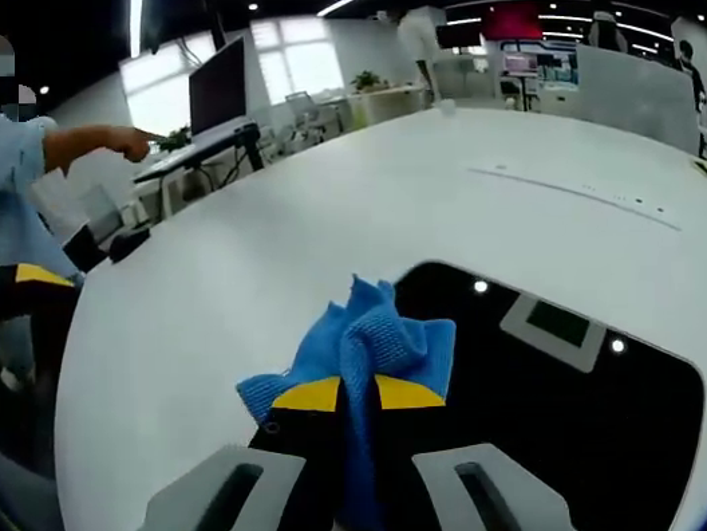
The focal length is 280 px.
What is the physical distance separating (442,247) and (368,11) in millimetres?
6747

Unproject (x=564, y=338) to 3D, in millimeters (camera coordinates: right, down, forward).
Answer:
(117, 42, 121)

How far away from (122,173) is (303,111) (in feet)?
9.513

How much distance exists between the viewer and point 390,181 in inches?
14.37

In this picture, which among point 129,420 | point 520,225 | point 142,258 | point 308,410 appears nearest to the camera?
point 308,410

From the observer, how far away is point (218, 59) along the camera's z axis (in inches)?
21.97

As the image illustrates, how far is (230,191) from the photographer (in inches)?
20.64

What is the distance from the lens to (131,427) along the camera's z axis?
0.416ft

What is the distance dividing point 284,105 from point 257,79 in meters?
0.703

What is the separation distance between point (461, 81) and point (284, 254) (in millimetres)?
1751

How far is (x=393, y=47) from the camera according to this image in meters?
5.043

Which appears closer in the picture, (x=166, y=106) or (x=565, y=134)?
(x=565, y=134)

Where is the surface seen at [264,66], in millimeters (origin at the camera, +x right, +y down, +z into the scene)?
(-1517, -3421, 3799)

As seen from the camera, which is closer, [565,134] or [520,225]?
[520,225]

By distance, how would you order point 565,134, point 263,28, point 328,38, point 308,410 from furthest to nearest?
point 328,38, point 263,28, point 565,134, point 308,410

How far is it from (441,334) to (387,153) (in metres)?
0.431

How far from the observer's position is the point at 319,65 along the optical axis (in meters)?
4.348

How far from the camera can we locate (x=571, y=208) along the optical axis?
22.4 cm

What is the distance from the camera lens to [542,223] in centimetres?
21.7

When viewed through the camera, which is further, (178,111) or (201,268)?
(178,111)

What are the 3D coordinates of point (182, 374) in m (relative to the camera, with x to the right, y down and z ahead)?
(-0.121, 0.080, 0.165)

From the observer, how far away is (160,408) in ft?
0.463

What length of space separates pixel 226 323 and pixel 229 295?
37 mm
